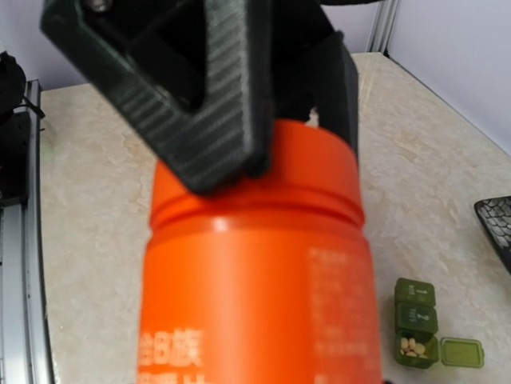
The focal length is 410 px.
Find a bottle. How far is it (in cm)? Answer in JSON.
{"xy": [258, 291], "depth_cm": 6.3}
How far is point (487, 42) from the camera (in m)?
0.644
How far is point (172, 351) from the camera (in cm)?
6.3
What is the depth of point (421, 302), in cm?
37.2
